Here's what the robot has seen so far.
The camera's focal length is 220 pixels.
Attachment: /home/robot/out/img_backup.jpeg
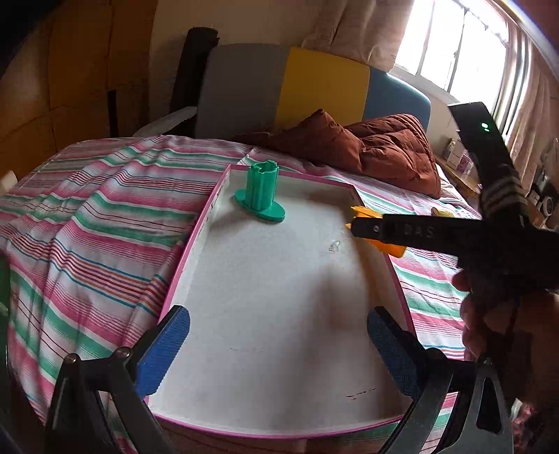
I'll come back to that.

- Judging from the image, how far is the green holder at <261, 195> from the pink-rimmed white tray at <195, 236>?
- 0.094 m or so.
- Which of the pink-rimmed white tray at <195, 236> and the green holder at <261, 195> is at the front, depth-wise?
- Closer: the pink-rimmed white tray
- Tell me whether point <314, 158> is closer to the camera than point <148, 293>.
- No
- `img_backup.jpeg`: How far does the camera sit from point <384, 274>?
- The camera is 0.199 m from point <384, 274>.
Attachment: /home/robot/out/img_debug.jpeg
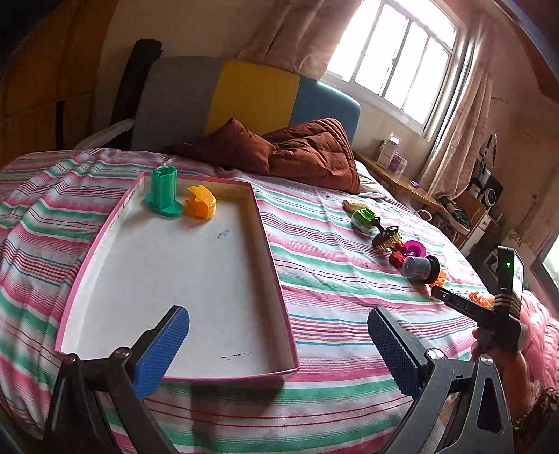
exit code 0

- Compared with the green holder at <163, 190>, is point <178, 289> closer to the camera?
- Yes
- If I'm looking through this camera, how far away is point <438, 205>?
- About 1.074 m.
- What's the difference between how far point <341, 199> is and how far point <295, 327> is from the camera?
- About 0.326 m further away.
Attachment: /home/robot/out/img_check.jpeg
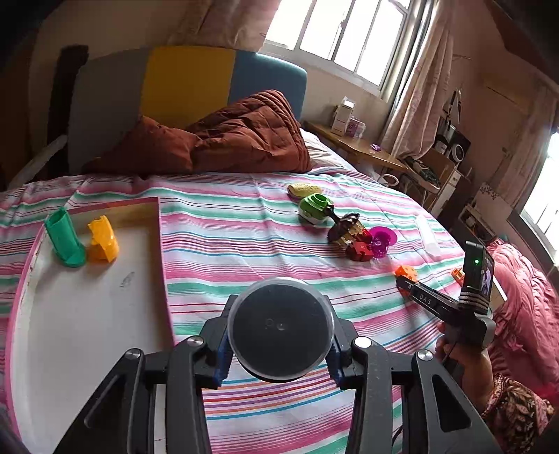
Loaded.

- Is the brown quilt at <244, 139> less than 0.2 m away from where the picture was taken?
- No
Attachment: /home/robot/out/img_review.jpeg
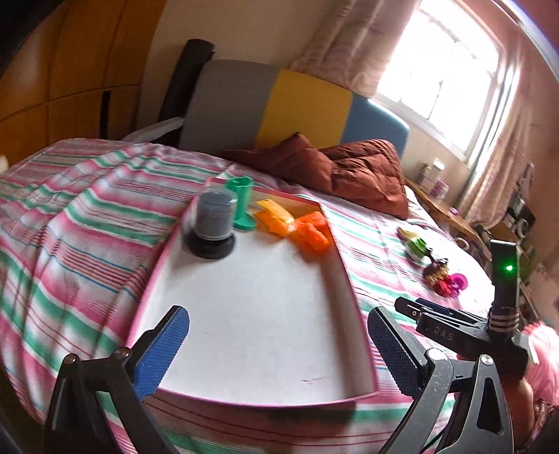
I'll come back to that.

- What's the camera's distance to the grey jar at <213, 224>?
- Close to 0.212 m.
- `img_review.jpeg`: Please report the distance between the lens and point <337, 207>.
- 0.450 m from the camera.
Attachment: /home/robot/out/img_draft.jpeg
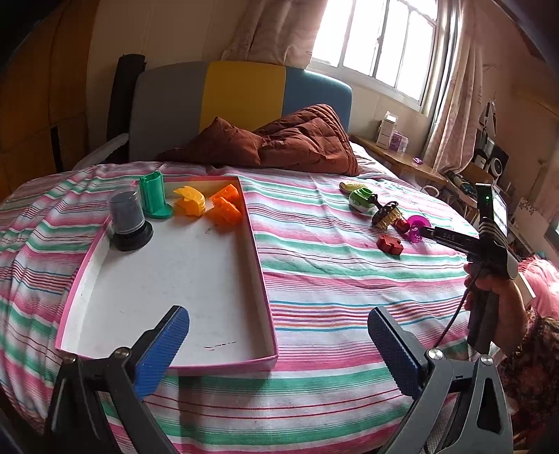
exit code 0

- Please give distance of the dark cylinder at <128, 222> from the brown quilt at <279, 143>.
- approx 0.386 m
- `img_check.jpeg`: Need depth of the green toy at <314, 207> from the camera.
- The green toy at <314, 207> sits about 0.348 m away.
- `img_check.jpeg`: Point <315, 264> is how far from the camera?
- The camera is 0.288 m from point <315, 264>.
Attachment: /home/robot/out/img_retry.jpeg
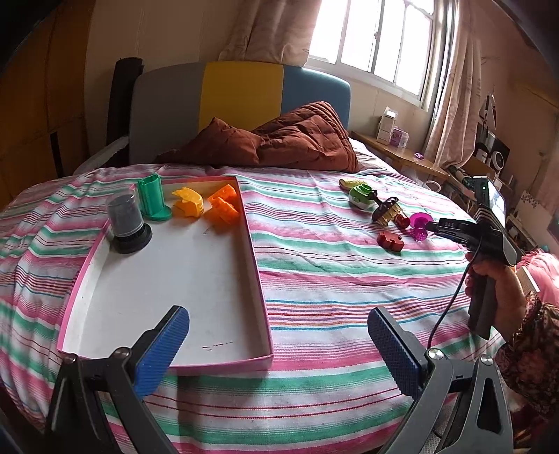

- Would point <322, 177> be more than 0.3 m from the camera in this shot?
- Yes
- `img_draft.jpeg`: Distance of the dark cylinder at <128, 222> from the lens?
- It's 0.205 m away.
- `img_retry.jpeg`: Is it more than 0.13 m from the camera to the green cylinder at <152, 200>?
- Yes
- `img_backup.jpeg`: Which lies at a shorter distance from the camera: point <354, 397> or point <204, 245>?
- Point <354, 397> is nearer.
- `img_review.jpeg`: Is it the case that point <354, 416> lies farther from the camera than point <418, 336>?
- No
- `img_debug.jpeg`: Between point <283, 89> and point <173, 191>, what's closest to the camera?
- That's point <173, 191>.
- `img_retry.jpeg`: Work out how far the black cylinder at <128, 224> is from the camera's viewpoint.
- I'd estimate 0.208 m.
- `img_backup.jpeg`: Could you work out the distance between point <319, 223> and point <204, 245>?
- Approximately 0.141 m.
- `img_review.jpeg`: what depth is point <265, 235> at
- About 0.288 m.
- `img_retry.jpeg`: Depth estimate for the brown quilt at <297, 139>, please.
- Roughly 0.483 m from the viewpoint.
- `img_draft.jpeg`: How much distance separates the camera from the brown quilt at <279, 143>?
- It's about 0.471 m away.
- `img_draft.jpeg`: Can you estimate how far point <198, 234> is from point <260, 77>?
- Roughly 0.922 m.
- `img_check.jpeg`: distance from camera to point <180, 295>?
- Roughly 0.193 m.
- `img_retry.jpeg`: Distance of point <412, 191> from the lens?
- About 0.563 m.
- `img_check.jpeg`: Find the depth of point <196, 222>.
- About 0.282 m.
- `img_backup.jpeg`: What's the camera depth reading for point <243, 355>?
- Depth: 0.141 m.
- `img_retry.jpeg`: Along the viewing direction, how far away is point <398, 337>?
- Maybe 0.078 m.
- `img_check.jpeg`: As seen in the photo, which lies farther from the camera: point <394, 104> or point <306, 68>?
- That would be point <394, 104>.
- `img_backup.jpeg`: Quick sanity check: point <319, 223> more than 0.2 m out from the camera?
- Yes
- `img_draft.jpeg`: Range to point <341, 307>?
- Around 0.212 m.
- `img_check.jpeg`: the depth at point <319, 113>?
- Around 1.219 m.
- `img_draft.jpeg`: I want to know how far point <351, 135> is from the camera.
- Its depth is about 1.257 m.
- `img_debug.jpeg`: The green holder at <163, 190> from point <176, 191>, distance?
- I'd say 0.064 m.
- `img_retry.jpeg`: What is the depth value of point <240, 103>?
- The depth is 0.820 m.
